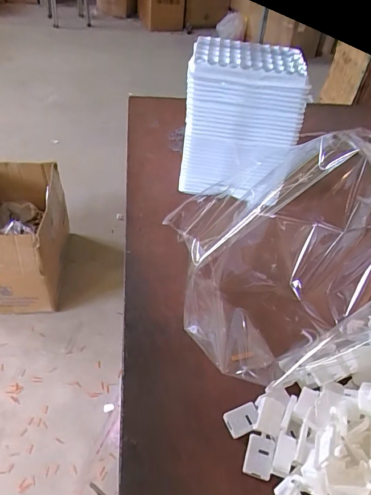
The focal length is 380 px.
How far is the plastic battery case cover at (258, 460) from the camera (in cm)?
28.3
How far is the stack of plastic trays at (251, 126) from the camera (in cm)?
46.3
